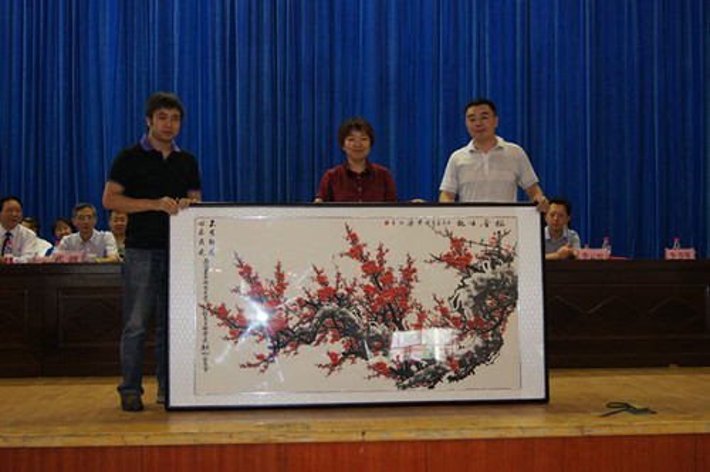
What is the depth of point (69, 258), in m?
6.050
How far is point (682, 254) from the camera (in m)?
6.400
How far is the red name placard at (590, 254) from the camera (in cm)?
638.0
